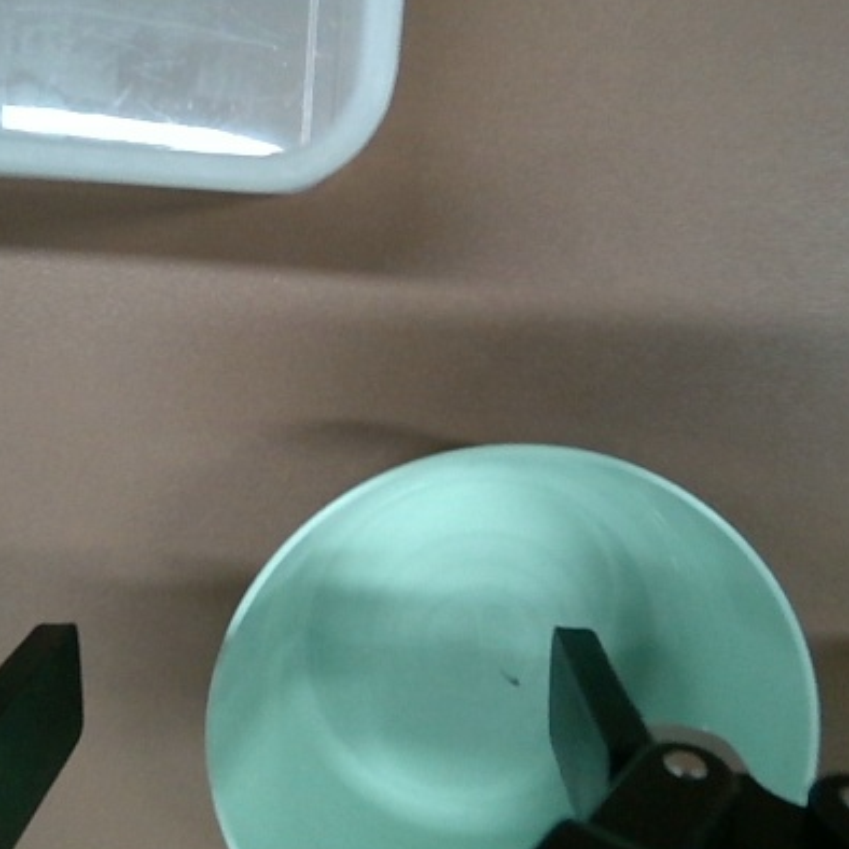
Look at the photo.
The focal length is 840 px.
Follow the gripper's pointing line: does it get within 2cm of the bowl at (470, 636)? Format: JSON
Answer:
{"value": false}
